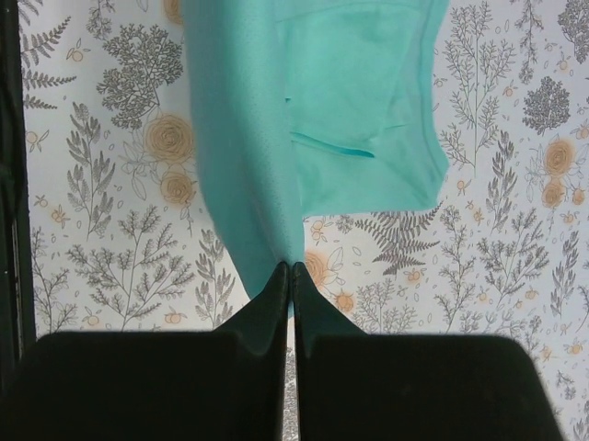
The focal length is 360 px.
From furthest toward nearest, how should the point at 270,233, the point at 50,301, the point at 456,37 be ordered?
1. the point at 456,37
2. the point at 50,301
3. the point at 270,233

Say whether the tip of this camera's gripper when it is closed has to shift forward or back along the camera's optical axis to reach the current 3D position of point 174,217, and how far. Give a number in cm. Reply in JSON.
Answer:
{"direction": "forward", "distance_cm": 16.7}

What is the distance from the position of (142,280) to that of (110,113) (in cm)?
14.4

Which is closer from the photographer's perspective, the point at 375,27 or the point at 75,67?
the point at 75,67

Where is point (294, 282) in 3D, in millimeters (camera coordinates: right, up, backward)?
(0, -19, -121)

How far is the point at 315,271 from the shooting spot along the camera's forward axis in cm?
35.6

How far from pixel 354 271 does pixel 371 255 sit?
0.023 metres

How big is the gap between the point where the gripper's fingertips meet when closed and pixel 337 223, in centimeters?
20.9

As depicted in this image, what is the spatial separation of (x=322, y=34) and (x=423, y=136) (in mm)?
136

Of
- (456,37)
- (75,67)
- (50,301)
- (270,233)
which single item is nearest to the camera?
(270,233)

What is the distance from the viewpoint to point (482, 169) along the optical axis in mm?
380

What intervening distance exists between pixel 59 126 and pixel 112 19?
93 mm

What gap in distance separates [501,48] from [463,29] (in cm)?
4.7

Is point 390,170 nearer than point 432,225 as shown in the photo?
Yes

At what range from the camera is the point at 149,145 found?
30.1 cm

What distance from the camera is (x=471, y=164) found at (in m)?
0.376

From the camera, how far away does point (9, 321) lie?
0.300 metres

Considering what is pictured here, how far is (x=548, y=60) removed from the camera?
0.375 meters

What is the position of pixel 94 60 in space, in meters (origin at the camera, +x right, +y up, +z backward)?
(-0.158, 0.129, -0.281)

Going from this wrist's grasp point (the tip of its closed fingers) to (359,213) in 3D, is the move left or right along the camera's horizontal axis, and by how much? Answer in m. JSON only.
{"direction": "right", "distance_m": 0.065}

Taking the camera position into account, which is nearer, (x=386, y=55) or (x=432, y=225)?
(x=386, y=55)

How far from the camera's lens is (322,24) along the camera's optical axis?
0.310 m

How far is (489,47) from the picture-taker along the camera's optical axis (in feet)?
1.170

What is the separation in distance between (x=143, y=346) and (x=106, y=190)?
305 millimetres

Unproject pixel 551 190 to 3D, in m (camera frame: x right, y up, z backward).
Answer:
(0.292, 0.039, -0.406)

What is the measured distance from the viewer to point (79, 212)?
298mm

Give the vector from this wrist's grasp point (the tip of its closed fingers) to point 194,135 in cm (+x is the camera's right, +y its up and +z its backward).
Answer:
(-8.3, 9.4, -15.5)
